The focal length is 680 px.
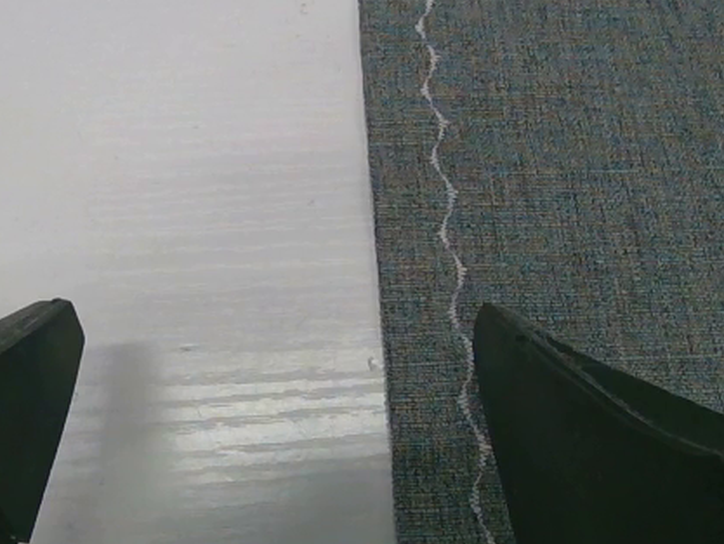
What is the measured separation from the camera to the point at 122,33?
212 millimetres

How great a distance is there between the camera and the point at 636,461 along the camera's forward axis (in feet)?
0.277

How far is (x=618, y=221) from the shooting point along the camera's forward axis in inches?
7.89

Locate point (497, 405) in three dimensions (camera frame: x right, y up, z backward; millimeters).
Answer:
(26, -26, -139)

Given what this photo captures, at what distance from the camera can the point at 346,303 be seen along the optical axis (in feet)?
0.623

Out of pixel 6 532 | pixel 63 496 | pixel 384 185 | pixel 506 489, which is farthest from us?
pixel 384 185

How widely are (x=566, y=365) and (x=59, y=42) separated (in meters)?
0.188

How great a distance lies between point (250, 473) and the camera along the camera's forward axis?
0.577 feet

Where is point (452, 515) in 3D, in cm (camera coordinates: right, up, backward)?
(2.2, -6.1, -17.6)

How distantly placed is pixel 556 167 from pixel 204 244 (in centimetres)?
10.5

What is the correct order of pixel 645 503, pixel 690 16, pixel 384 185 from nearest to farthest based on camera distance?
pixel 645 503, pixel 384 185, pixel 690 16

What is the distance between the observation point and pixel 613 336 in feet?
0.626

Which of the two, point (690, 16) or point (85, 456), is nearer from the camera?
point (85, 456)

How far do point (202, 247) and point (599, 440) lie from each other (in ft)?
0.422

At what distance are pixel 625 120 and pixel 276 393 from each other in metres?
0.131

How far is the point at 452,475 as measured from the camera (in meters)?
0.178

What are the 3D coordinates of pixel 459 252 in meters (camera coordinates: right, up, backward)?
(0.027, 0.006, -0.196)

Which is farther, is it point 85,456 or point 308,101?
point 308,101

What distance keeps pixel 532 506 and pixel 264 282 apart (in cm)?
9.7

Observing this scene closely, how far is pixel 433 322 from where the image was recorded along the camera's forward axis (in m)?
0.190

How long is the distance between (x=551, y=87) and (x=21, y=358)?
0.168 meters

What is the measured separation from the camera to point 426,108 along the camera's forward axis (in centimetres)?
20.8
